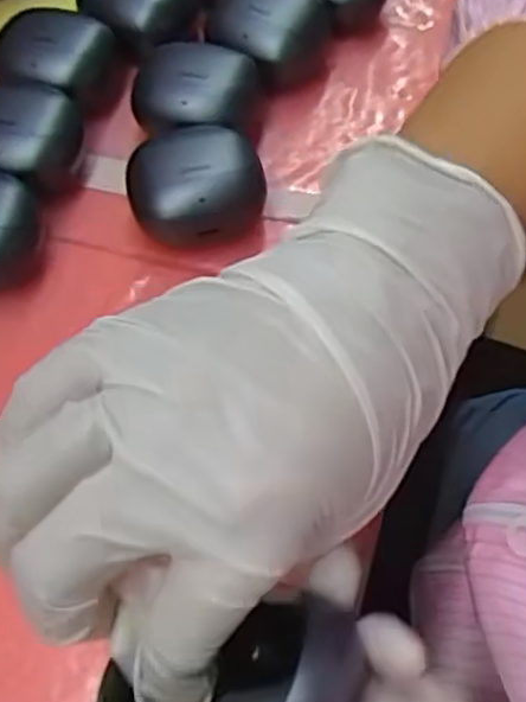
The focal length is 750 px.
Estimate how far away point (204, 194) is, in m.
0.299
